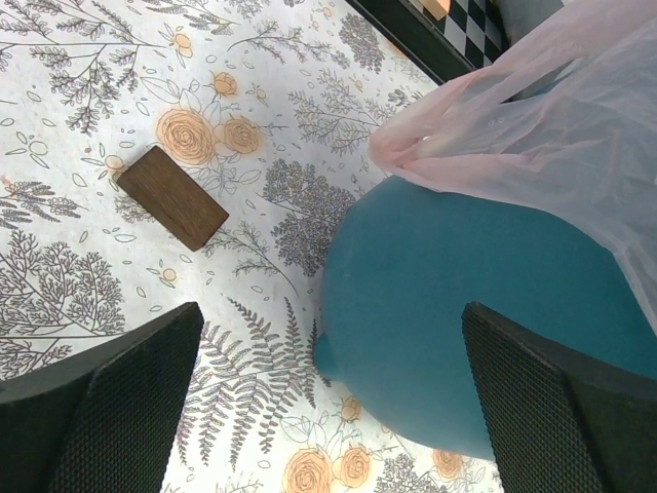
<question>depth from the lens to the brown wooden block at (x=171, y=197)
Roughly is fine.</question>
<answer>~26 cm</answer>
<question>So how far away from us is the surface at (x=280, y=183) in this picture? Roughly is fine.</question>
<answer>~33 cm</answer>
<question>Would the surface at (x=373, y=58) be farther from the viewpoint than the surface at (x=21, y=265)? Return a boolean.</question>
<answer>True</answer>
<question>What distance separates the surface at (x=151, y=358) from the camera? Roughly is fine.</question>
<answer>~11 cm</answer>
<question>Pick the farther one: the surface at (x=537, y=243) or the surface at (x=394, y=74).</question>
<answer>The surface at (x=394, y=74)</answer>
